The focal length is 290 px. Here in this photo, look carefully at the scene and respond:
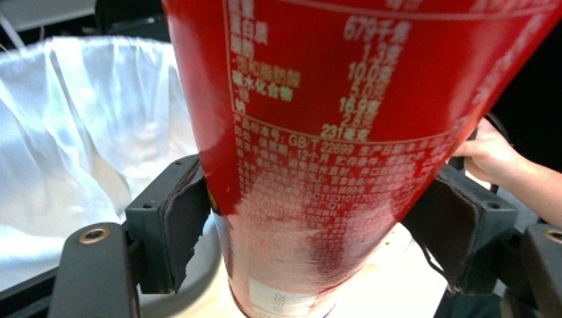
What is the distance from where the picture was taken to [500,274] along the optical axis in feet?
0.230

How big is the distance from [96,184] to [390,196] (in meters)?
0.381

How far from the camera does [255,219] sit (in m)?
0.069

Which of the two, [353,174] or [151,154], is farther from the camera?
[151,154]

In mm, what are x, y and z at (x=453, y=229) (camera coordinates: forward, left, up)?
(77, -47, -19)

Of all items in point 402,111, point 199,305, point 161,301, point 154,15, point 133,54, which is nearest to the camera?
point 402,111

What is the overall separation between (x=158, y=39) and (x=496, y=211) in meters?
1.340

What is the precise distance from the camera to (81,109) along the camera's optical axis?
305 mm

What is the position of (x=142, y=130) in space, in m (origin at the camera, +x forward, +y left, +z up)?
(0.339, 0.164, 0.034)

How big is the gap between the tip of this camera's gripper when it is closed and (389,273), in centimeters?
38.9

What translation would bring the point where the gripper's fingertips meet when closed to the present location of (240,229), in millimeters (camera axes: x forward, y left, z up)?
(-38, 20, -11)

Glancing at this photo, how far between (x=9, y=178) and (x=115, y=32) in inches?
44.37

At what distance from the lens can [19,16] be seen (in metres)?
1.459

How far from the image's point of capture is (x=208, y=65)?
0.150 feet

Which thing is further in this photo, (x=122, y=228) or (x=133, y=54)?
(x=133, y=54)

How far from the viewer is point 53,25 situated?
1636 millimetres

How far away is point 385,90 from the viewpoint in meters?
0.041

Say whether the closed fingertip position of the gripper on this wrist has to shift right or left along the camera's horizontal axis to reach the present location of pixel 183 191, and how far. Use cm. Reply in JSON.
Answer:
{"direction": "left", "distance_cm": 3.6}

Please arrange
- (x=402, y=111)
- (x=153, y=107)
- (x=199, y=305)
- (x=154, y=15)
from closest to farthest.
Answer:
(x=402, y=111) < (x=153, y=107) < (x=199, y=305) < (x=154, y=15)

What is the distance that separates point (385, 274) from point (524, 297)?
40.4 centimetres

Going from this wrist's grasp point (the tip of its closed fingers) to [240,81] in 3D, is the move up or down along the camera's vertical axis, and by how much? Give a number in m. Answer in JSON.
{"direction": "up", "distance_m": 0.020}

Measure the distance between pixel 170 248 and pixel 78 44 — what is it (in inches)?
11.90

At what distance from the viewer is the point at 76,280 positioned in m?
0.052

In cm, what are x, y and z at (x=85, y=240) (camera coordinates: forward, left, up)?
(6.2, 4.2, -1.8)

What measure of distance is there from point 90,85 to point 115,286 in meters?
0.316

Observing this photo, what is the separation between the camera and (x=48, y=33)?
1.643 m
